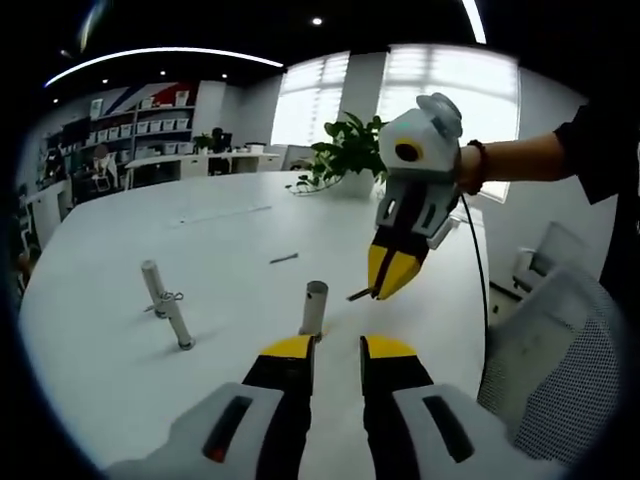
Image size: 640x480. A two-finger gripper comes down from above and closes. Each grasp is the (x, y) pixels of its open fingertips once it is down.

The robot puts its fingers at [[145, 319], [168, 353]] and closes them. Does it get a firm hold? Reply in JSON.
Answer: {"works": false, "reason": "misses"}

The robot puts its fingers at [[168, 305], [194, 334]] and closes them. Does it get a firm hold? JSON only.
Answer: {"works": true}

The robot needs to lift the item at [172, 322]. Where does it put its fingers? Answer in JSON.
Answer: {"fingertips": [[160, 323], [199, 314]]}

